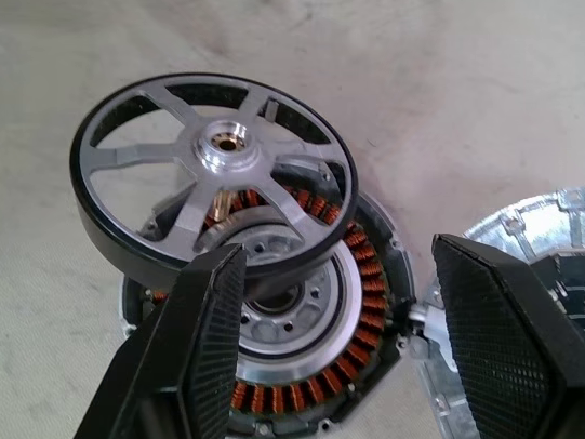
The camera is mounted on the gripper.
Measured from the camera, the closer of the surface at (571,269) and the surface at (230,61) is the surface at (571,269).
In this image, the depth of the surface at (434,131) is roughly 19.1 centimeters.
The camera is separated from the surface at (116,244) by 10.9 centimeters.
Ranking the surface at (521,51) and the surface at (495,279) by depth, the farther comes out as the surface at (521,51).
The surface at (415,96) sits 19.8 centimeters from the camera.
The surface at (116,244) lies at a distance from the surface at (521,51) of about 21.5 centimeters.
